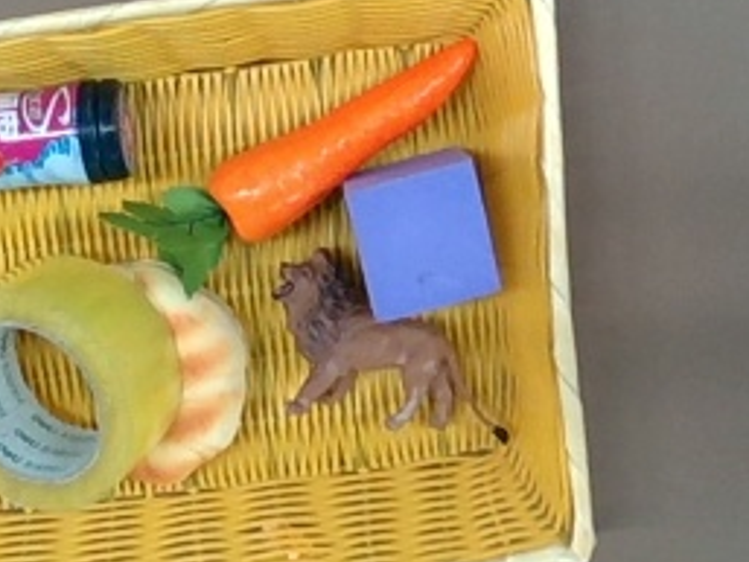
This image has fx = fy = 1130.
**Of the lion figurine or the tape, which would a left-moving sweep hit last?**
The tape

**Suppose the planner flips the frame vertically. Which side, right or left, holds the tape?**
Left

**Suppose the purple block at x=418, y=211 and the tape traded containers that were each made to measure. Which would end up not fitting, the purple block at x=418, y=211 or the tape?**
The tape

**Which side of the purple block at x=418, y=211 is the toy carrot on, left or right?**
Left

**For a loop over y counting up from 0 in top-left-origin pixel coordinates, which is reached first, the tape or the lion figurine?**
The lion figurine

**Claim one: the tape is bigger than the purple block at x=418, y=211. Claim two: the purple block at x=418, y=211 is bigger than the tape. Which claim is true, claim one or claim two?**
Claim one

